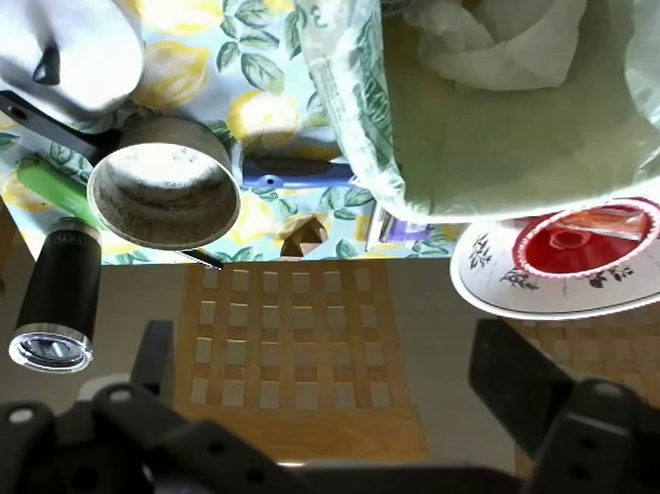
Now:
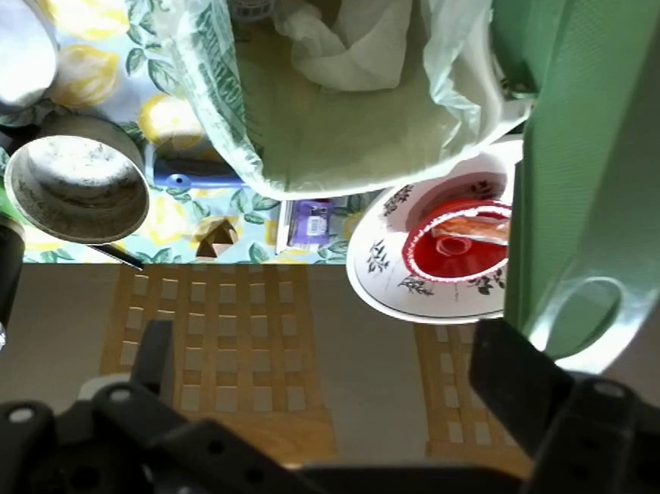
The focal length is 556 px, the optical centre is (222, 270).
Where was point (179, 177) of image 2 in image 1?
[270, 178]
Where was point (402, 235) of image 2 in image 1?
[515, 230]
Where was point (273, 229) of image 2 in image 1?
[365, 225]
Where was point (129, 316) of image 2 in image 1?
[201, 310]
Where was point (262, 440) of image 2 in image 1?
[347, 440]
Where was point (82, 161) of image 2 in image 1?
[164, 163]
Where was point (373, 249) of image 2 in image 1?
[476, 244]
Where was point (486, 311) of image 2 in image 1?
[599, 306]
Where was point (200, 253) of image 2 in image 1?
[285, 252]
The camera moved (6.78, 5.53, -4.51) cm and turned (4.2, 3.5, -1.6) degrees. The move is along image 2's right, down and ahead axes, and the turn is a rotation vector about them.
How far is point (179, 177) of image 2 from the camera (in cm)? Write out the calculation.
Same point in image 1: (270, 178)
Lens distortion: small
Without the rotation = (270, 178) rotated by (-4.2, -3.5, 1.6) degrees = (238, 221)
Disparity in x = 238 − 179 = 59 px
Pixels from centre = 238 − 222 = 16 px
Depth = (focal length × move right − pixels from centre × move ahead) / disparity = (556 × 6.78 − 16 × (-4.51)) / 59 = (3769.68 − (-72.16)) / 59 = 3841.84 / 59 = 65.1 cm
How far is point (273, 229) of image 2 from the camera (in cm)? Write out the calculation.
Same point in image 1: (365, 225)
Lens distortion: small
Without the rotation = (365, 225) rotated by (-4.2, -3.5, 1.6) degrees = (330, 270)
Disparity in x = 330 − 273 = 57 px
Pixels from centre = 330 − 222 = 108 px
Depth = (focal length × move right − pixels from centre × move ahead) / disparity = (556 × 6.78 − 108 × (-4.51)) / 57 = (3769.68 − (-487.08)) / 57 = 4256.76 / 57 = 74.7 cm
